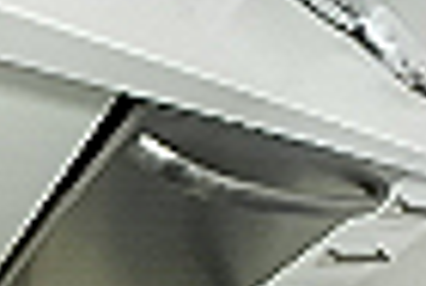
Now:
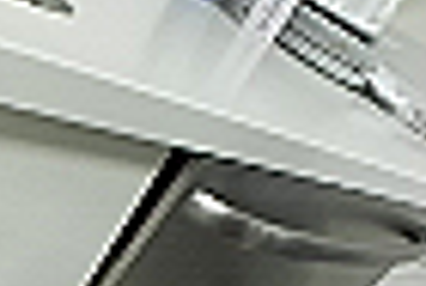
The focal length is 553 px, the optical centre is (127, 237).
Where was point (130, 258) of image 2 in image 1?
[80, 193]
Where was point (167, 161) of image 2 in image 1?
[112, 106]
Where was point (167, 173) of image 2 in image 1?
[117, 116]
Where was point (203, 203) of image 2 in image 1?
[149, 148]
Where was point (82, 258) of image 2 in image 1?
[32, 190]
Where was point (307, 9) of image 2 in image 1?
out of view
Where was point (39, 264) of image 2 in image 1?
out of view
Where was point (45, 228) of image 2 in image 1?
out of view
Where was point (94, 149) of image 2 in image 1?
[41, 88]
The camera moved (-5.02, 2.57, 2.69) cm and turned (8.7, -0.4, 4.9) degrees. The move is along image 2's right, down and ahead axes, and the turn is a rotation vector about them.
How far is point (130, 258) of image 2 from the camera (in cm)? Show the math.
Match in image 1: (80, 193)
Lens distortion: small
With the camera's turn undone = (80, 193) rotated by (-8.7, 0.4, -4.9) degrees = (84, 281)
Parallax in x = 84 - 130 = -46 px
Pixels from centre = 84 - 127 = -43 px
Depth = (focal length * move right - pixels from centre * move ahead) / parallax = (553 * (-5.02) - (-43) * 2.69) / (-46) = (-2776.06 - (-115.67)) / (-46) = -2660.39 / (-46) = 57.8 cm
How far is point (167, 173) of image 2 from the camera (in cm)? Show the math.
Match in image 1: (117, 116)
Lens distortion: small
With the camera's turn undone = (117, 116) rotated by (-8.7, 0.4, -4.9) degrees = (114, 203)
Parallax in x = 114 - 167 = -53 px
Pixels from centre = 114 - 127 = -13 px
Depth = (focal length * move right - pixels from centre * move ahead) / parallax = (553 * (-5.02) - (-13) * 2.69) / (-53) = (-2776.06 - (-34.97)) / (-53) = -2741.09 / (-53) = 51.7 cm
